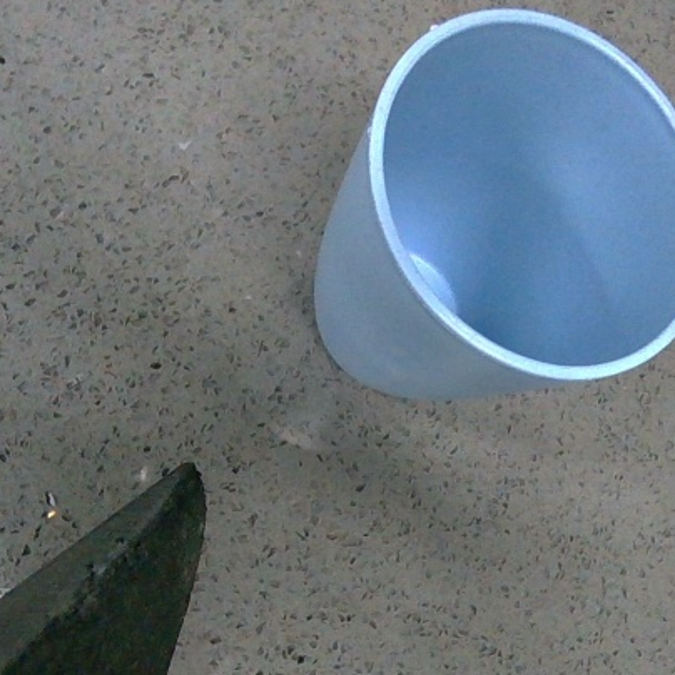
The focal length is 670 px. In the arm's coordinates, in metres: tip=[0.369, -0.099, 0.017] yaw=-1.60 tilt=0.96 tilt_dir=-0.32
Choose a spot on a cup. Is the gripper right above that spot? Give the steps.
Cup: pixel (515, 244)
Going straight down, the gripper lands at: (289, 568)
Error right in the picture ≈ 0.046 m
Error up in the picture ≈ 0.093 m
Picture right, in the arm's axes = (cos(yaw), sin(yaw)) = (cos(-1.60), sin(-1.60)) = (-0.029, -1.000)
Picture up, in the arm's axes = (-sin(yaw), cos(yaw)) = (1.000, -0.029)
Move = error right × picture right + error up × picture up = 0.046 × (-0.029, -1.000) + 0.093 × (1.000, -0.029) = (0.092, -0.049) m
Goal = tip + move = (0.369, -0.099) + (0.092, -0.049) = (0.461, -0.148) m
Length of the move = √(0.092² + (-0.049)²) = 0.104 m
Lined up (within 0.02 m)? 0.104 ≥ 0.02, so no
